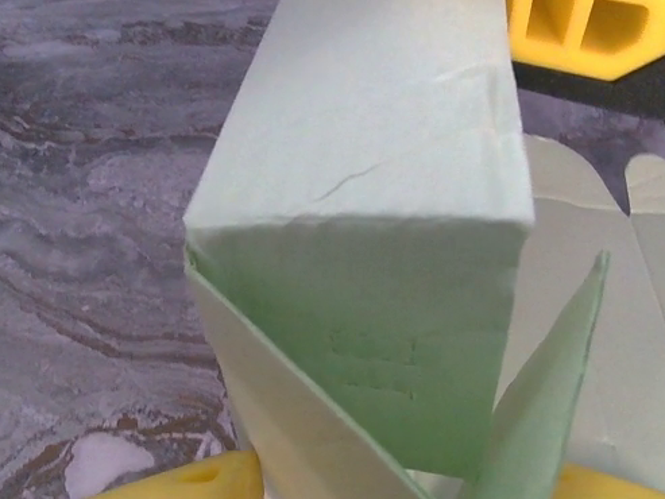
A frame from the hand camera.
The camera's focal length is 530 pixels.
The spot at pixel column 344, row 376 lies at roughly 2.6 inches from the camera.
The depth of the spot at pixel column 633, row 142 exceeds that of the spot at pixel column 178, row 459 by 5.8 inches.
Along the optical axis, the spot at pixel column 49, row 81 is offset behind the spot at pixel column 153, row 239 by 2.3 inches.
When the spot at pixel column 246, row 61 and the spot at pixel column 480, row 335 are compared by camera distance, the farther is the spot at pixel column 246, row 61.
